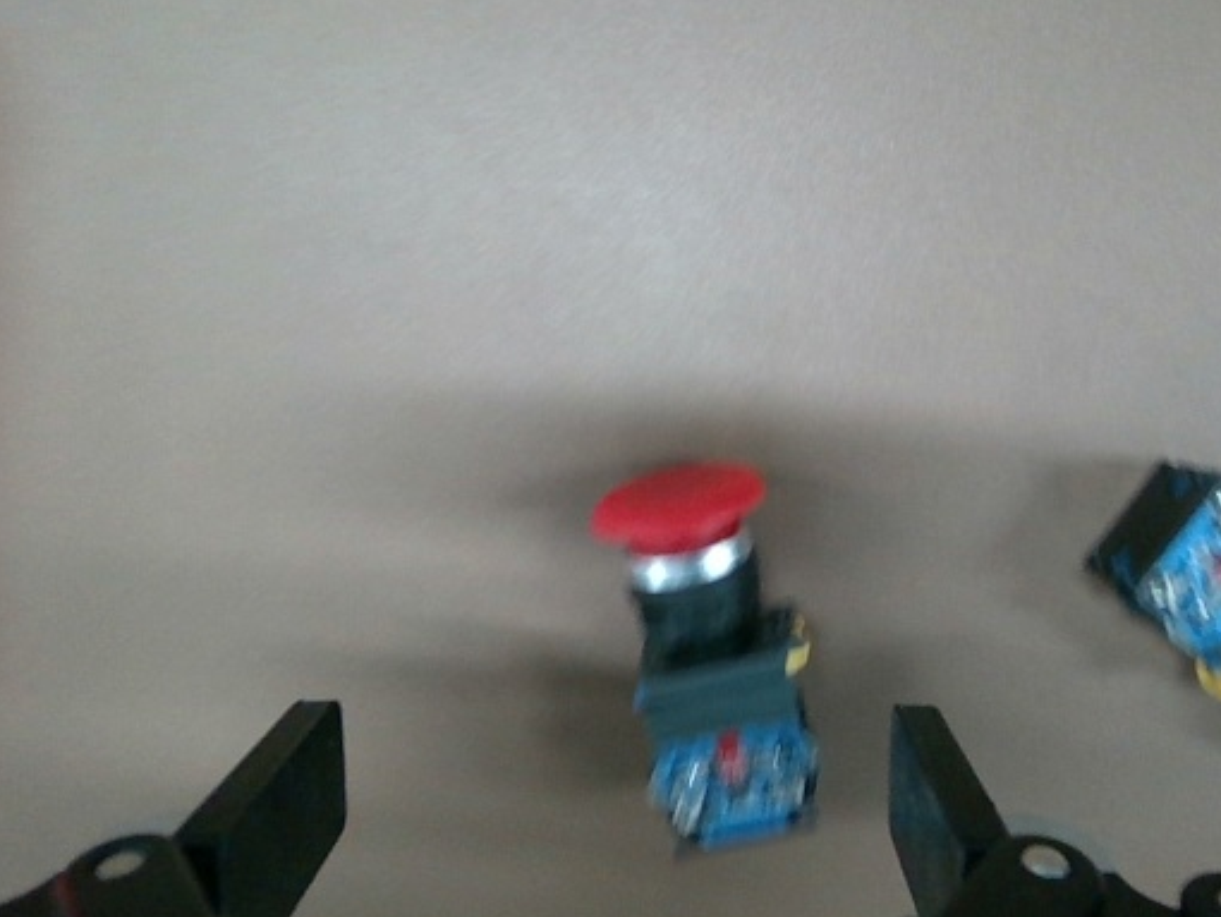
- length estimate for the red-capped button at <695, 506>: 3.6 cm
